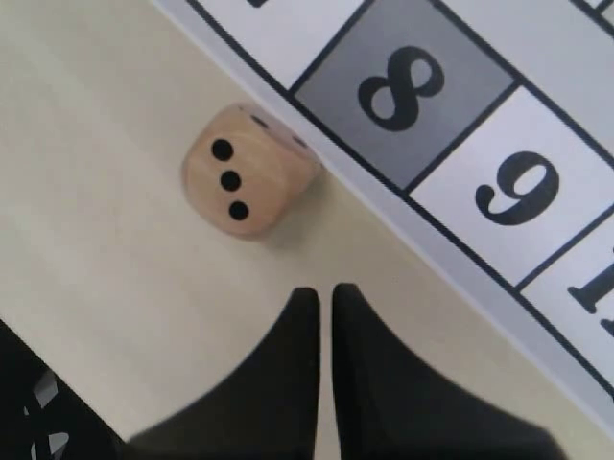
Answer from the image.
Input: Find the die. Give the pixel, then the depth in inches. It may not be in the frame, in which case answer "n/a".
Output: (x=250, y=172), 4.8in
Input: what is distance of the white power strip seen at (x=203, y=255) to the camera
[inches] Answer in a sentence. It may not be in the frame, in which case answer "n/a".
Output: n/a
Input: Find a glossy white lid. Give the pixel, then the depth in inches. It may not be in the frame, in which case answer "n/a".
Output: n/a
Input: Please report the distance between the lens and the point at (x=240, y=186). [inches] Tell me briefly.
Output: Somewhere near 4.8in.
